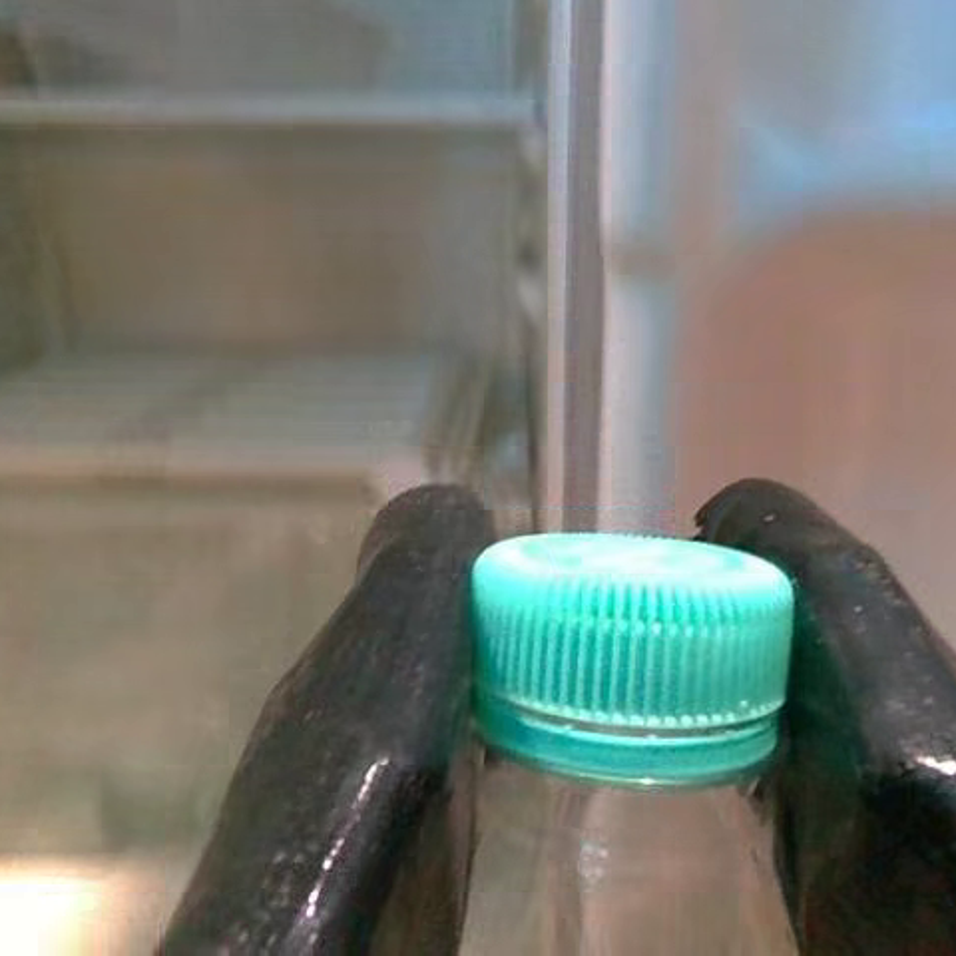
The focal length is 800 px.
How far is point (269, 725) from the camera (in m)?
0.060
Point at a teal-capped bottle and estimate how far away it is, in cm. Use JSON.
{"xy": [628, 658], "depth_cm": 6.5}
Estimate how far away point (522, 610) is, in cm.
6.8
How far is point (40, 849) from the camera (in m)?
0.474
